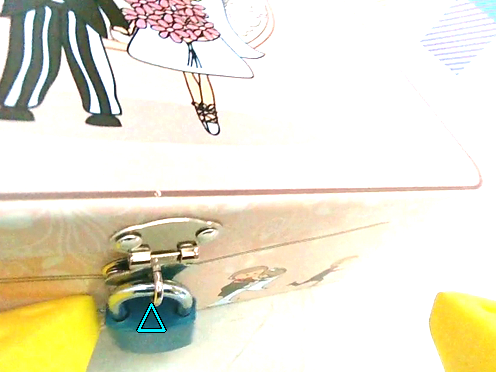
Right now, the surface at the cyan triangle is 3.1 cm from the gripper tips.
